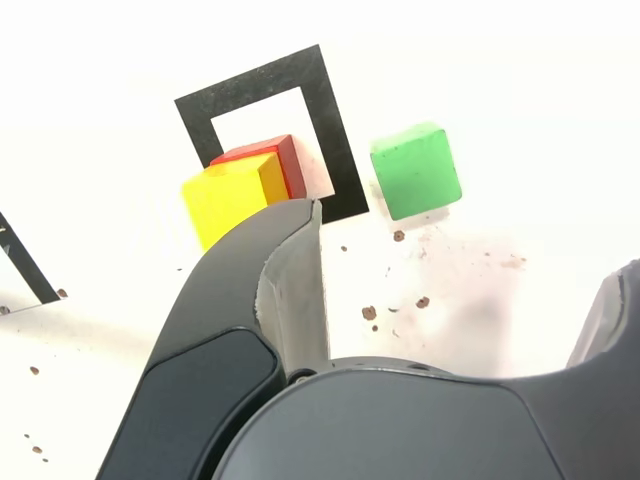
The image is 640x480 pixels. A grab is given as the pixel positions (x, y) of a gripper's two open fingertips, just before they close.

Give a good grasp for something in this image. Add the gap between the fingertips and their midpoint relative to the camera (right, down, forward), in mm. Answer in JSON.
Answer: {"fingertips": [[362, 181], [464, 146]], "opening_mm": 62, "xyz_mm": [57, -46, 233]}

